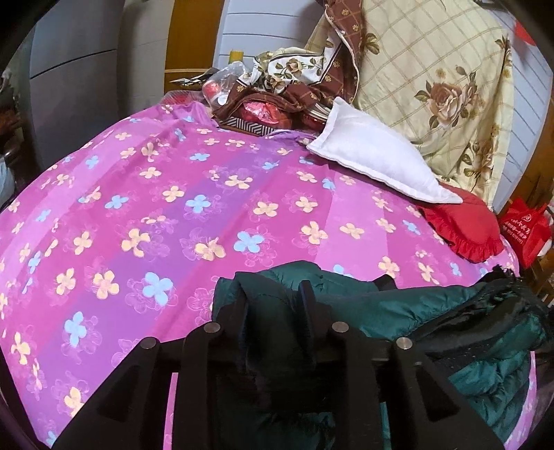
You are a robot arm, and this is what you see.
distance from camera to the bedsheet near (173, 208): 29.2cm
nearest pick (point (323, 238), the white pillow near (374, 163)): Point (323, 238)
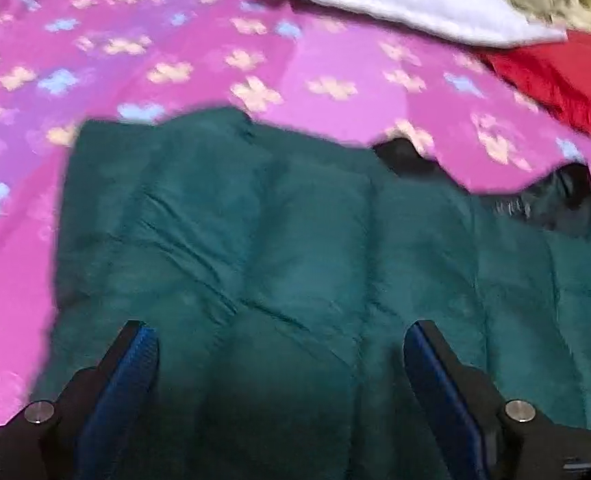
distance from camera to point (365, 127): 32.3cm
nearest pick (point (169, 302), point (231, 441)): Point (231, 441)
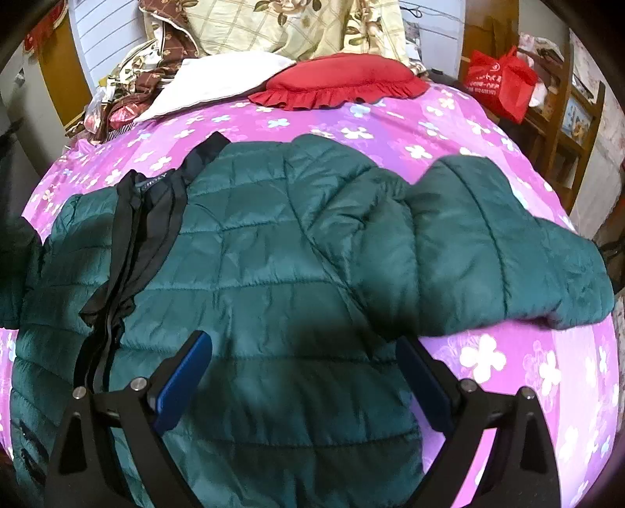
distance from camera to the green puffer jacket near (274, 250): 16.7cm
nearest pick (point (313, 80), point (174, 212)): Point (174, 212)
